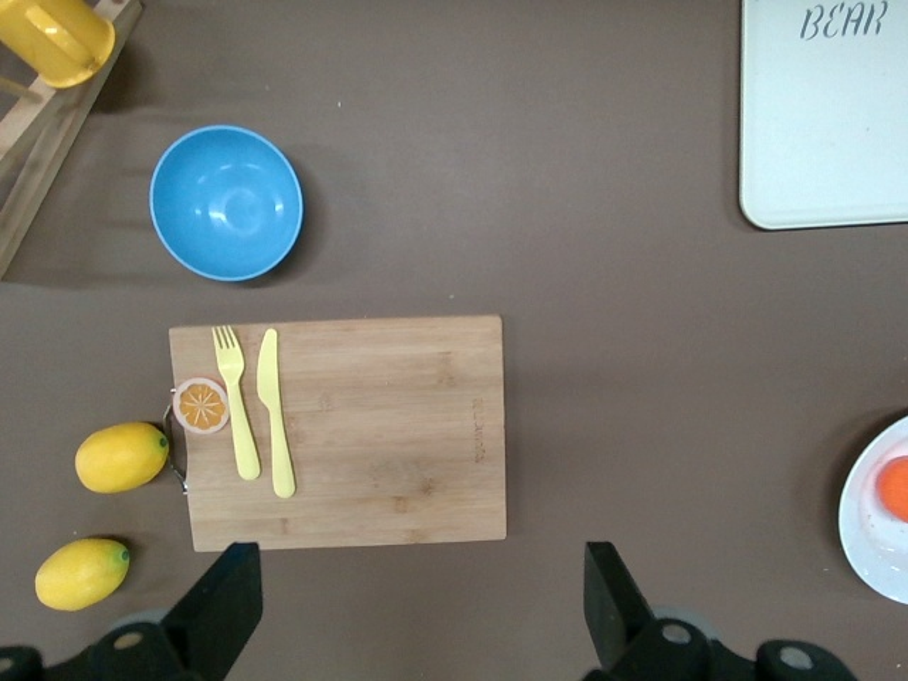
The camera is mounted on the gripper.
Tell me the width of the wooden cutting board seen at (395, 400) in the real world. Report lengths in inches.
Maybe 13 in.
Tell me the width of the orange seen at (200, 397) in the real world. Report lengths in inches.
Maybe 2 in.
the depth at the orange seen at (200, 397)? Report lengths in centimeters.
That's 55 cm.
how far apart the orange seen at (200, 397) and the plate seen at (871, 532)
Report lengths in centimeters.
Close to 72 cm.
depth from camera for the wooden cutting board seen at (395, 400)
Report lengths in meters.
I'd estimate 0.56 m.
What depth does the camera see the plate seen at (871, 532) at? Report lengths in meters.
It's roughly 0.59 m from the lens.
